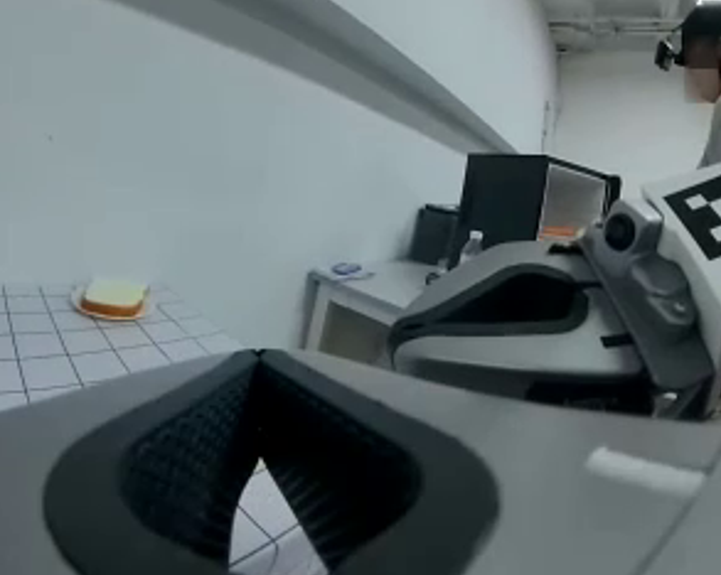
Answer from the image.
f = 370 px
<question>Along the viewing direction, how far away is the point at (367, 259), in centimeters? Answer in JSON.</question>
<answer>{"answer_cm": 141.9}</answer>
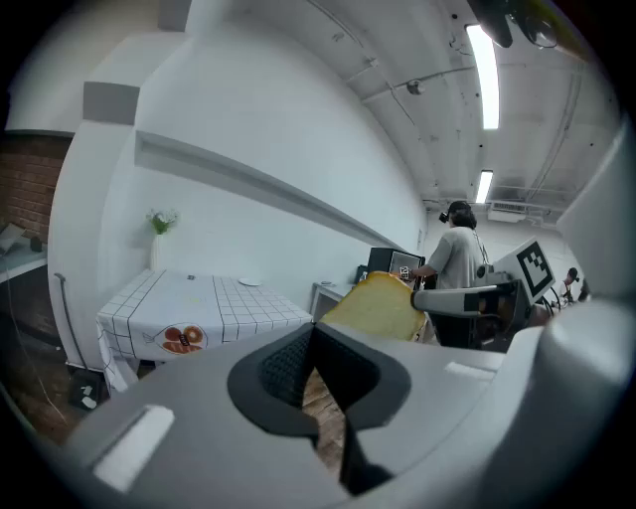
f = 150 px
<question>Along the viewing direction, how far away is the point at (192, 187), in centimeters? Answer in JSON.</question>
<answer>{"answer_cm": 64.4}</answer>
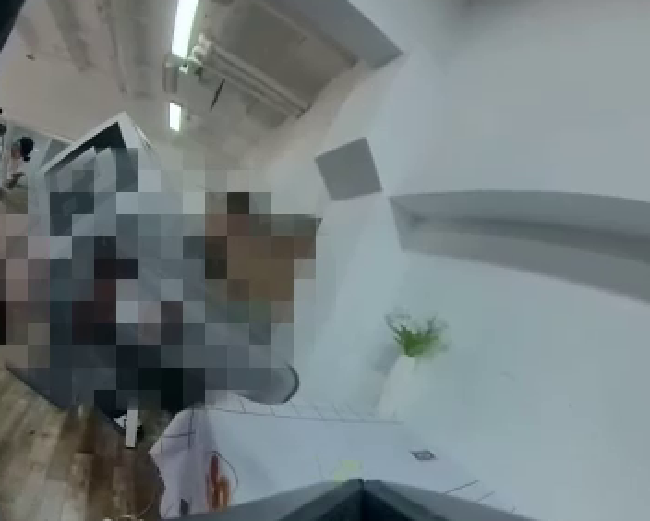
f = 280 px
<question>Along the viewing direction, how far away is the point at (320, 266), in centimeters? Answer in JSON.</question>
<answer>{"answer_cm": 110.5}</answer>
